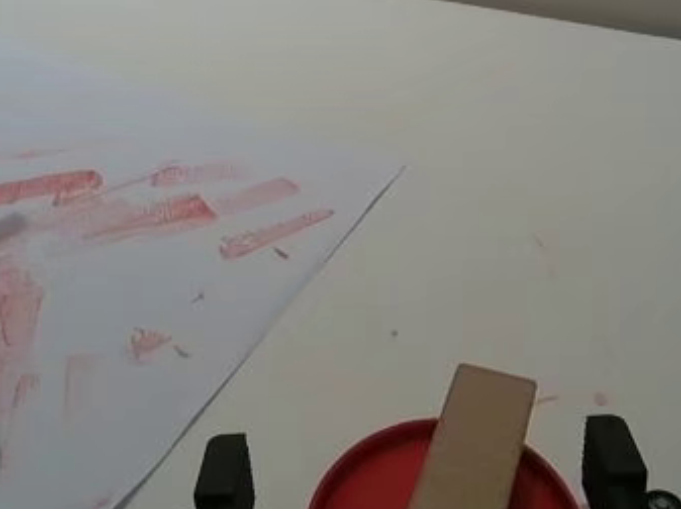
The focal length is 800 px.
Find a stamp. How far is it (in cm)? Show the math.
Pixel: (467, 477)
Endpoints: (417, 481), (507, 503)
Size in pixels = sqrt((507 - 417)**2 + (503 - 481)**2) = 93 px
Physical size ~ 1.7 cm
Depth = focal length * physical size / size in pixels = 800 * 1.7 / 93 = 14.6 cm
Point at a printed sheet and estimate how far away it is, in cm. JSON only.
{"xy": [154, 366], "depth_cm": 22.2}
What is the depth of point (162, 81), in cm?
33.9
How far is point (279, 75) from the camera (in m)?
0.347
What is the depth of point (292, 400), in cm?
21.4
